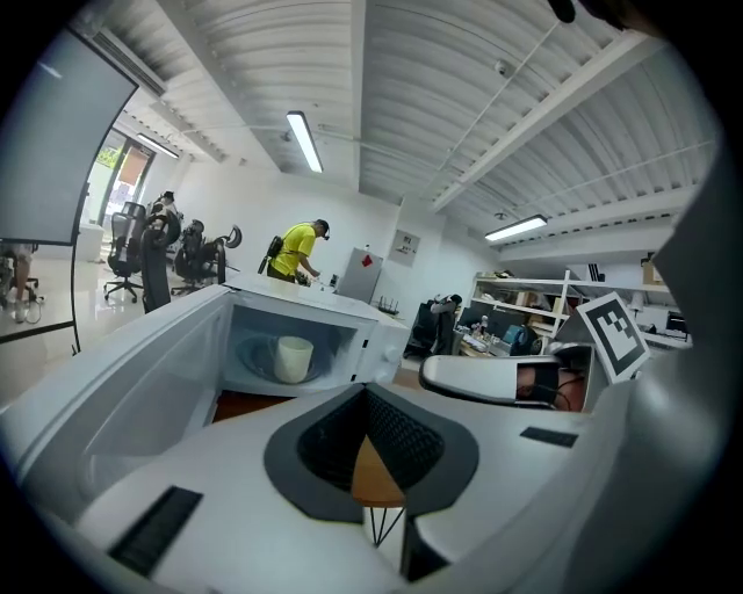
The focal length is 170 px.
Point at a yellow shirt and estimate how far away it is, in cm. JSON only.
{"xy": [300, 238], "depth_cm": 179.9}
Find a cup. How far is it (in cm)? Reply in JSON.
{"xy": [293, 349], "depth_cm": 36.3}
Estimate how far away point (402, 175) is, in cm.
255.6
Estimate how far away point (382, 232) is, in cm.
324.1
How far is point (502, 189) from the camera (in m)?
1.923
